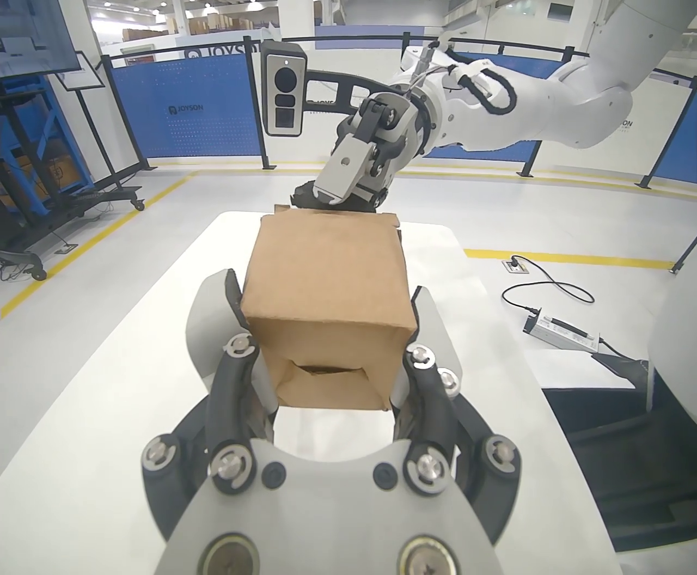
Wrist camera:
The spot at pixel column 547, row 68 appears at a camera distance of 2.16 meters.
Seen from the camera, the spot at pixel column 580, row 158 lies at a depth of 2.79 meters.
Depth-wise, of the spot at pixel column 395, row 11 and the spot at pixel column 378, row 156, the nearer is the spot at pixel column 378, row 156.
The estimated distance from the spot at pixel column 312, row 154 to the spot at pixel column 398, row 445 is 3.23 meters.
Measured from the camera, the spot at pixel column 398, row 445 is 0.07 meters away.
